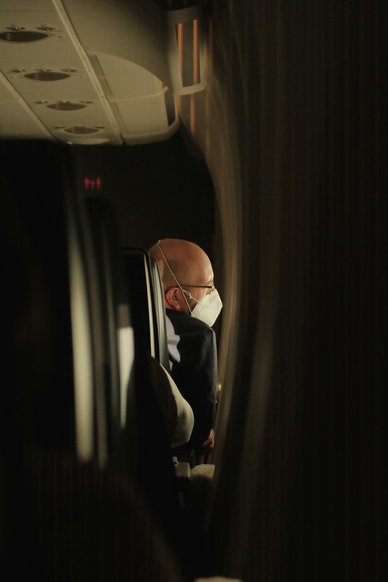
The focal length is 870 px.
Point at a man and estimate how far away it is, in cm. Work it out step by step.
Pixel: (190, 333)
Opposite edges: (181, 240), (204, 453)
Span in pixels = √((204 - 181)² + (453 - 240)²) = 214 px
Physical span ≈ 63.8 cm
Distance = focal length · physical span / span in pixels = 870 · 63.8 / 214 = 259.4 cm
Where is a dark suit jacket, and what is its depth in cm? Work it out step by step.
Pixel: (193, 371)
Opposite edges: (184, 314), (203, 442)
Span in pixels = √((203 - 184)² + (442 - 314)²) = 129 px
Physical span ≈ 37.0 cm
Distance = focal length · physical span / span in pixels = 870 · 37.0 / 129 = 249.5 cm
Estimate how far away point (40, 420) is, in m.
1.268
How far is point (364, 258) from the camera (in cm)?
141.8
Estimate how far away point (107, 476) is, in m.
1.291
